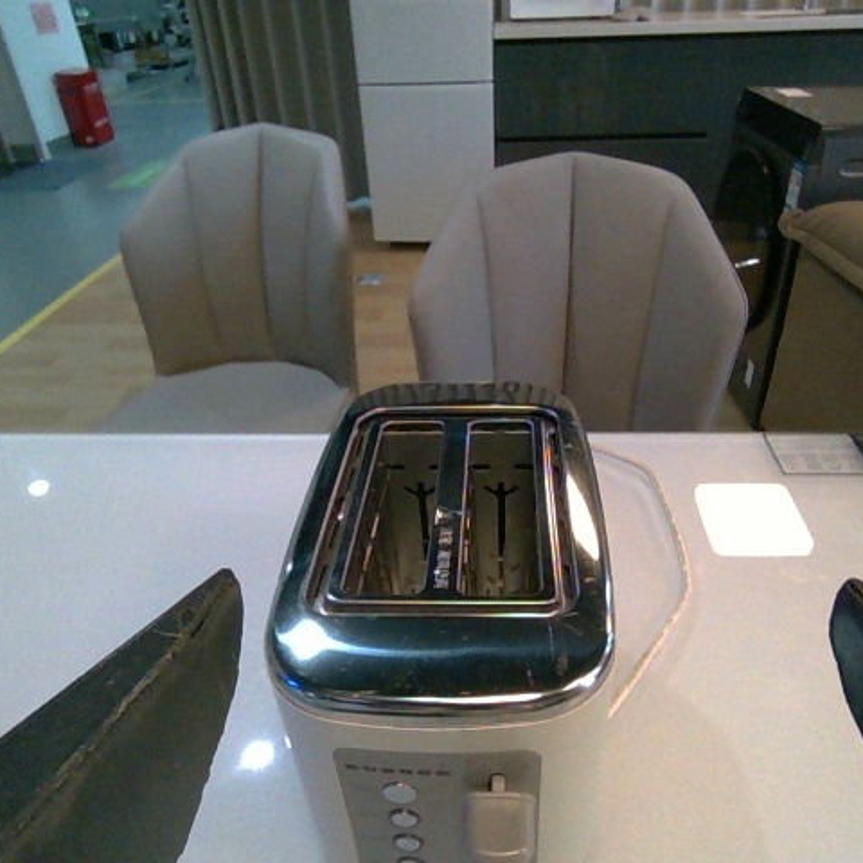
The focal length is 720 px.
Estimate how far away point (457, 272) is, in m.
1.051
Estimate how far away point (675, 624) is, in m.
0.542
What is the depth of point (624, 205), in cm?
106.3
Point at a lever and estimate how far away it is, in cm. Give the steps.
Pixel: (498, 818)
Edges: (466, 818), (536, 818)
Size in the image = 536 − 466 = 70 px
Real size ≈ 3.0 cm
Depth = focal length × real size / size in the image = 720 × 3.0 / 70 = 30.9 cm
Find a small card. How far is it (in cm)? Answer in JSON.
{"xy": [845, 452], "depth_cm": 72.4}
